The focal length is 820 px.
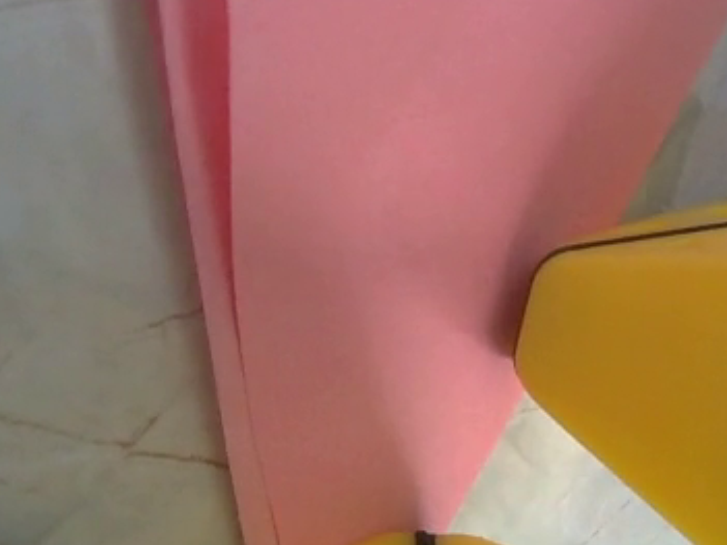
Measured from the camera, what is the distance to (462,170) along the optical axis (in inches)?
3.10

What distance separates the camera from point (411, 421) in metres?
0.085

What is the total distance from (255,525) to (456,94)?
4.4cm

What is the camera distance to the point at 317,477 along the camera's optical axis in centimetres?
7.9

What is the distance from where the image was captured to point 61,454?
62 mm

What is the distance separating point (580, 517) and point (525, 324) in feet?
0.158

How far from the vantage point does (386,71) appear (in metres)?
0.069

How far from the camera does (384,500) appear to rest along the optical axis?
86mm

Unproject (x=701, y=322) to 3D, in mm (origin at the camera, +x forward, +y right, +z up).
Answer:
(71, 30, -4)

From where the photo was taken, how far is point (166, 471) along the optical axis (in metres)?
0.069

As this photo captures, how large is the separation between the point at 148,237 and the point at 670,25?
0.226ft

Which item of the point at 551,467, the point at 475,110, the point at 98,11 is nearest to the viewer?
the point at 98,11

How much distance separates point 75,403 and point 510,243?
0.154 feet

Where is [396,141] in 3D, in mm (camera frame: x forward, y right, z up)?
(72, 3, 12)

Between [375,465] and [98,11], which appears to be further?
[375,465]

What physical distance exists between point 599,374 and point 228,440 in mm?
36

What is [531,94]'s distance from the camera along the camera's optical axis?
82 millimetres

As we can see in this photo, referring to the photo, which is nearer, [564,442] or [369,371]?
[369,371]

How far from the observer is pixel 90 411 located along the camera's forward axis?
6.3 cm

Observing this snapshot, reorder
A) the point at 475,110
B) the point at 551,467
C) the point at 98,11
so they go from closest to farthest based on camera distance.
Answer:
1. the point at 98,11
2. the point at 475,110
3. the point at 551,467

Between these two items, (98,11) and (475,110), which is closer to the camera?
(98,11)

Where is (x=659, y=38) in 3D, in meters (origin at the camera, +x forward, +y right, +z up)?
(0.095, 0.036, 0.028)
